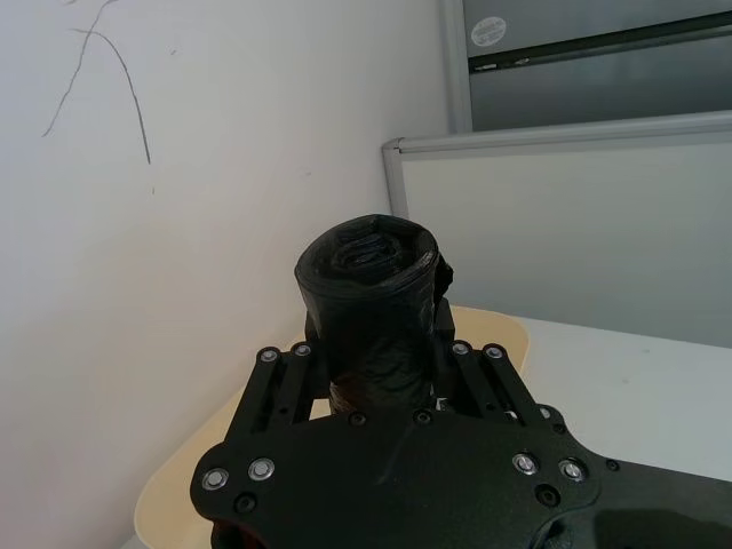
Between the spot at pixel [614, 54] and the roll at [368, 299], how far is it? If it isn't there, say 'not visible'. Around 853 millimetres, point to point.
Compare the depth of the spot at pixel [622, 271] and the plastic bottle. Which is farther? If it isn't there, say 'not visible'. not visible
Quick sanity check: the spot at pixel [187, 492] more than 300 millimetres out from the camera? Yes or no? yes
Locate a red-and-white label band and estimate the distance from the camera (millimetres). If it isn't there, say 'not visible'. not visible
